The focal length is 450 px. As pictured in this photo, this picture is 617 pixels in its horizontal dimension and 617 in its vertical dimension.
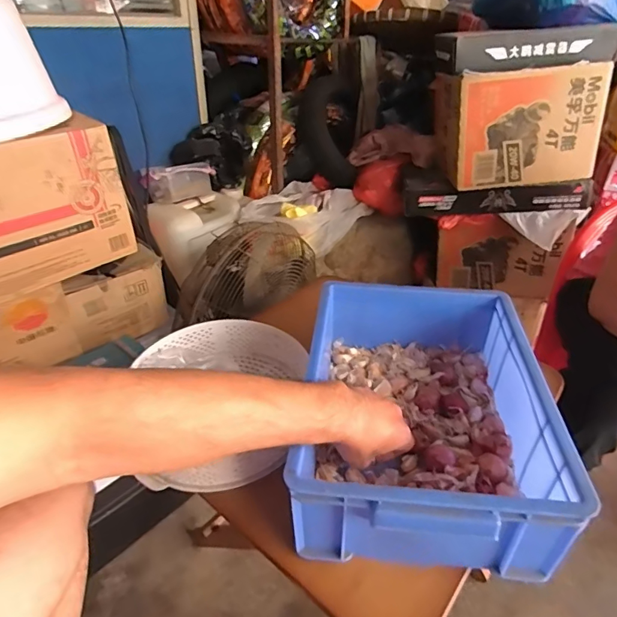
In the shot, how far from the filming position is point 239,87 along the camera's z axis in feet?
5.367

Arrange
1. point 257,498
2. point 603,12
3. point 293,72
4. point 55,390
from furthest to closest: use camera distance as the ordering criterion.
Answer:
point 293,72, point 603,12, point 257,498, point 55,390

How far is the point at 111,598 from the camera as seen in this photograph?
0.888 metres

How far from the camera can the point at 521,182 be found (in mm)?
1135

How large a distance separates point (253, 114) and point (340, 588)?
1.455m

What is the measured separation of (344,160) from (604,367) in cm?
116.1

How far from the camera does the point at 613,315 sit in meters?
0.688

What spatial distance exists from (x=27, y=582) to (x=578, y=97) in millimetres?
1342

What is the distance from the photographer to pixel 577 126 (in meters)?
1.069

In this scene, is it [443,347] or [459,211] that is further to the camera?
[459,211]

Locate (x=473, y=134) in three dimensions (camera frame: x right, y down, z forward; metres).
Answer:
(0.403, -0.423, 1.054)

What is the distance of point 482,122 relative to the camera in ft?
3.408

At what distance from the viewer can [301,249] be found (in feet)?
4.273

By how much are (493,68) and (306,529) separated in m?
1.076

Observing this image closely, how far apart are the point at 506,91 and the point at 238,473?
1.018 metres

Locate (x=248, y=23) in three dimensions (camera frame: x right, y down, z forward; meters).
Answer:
(-0.171, -0.823, 1.277)

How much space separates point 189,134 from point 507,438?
3.963 ft

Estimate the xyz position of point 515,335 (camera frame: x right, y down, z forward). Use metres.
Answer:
(0.264, 0.033, 0.557)

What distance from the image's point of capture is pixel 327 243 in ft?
4.553

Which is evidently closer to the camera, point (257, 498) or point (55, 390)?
point (55, 390)

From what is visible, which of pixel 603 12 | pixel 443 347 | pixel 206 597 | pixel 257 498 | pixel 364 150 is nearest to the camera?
pixel 257 498

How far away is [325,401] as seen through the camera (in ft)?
1.364

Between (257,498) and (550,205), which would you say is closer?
(257,498)
